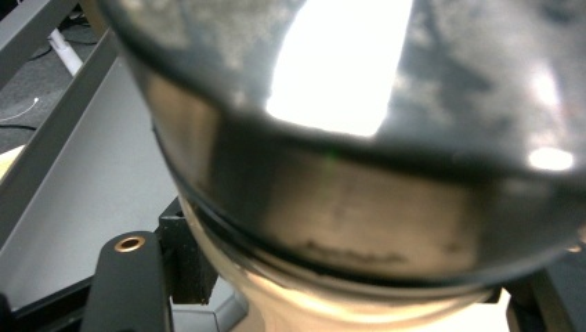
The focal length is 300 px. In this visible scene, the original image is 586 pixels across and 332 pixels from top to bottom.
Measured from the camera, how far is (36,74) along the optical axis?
150.4cm

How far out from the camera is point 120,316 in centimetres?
5.1

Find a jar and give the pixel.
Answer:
(346,172)

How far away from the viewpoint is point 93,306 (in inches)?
2.04

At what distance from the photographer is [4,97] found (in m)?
1.39

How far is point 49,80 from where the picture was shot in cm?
147.7

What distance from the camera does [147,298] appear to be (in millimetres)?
53
